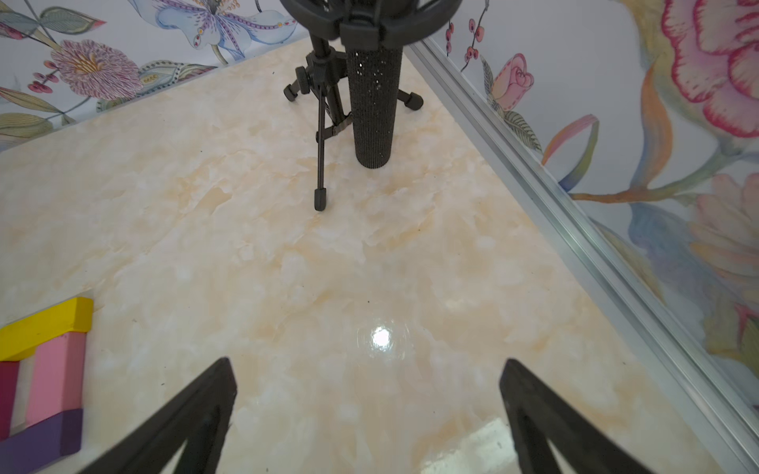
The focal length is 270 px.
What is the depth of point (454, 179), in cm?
28.6
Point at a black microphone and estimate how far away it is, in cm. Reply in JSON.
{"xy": [372, 103], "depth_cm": 21.1}
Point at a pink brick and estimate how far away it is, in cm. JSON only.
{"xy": [57, 377], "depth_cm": 22.2}
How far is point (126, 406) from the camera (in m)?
0.22
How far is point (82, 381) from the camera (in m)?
0.23
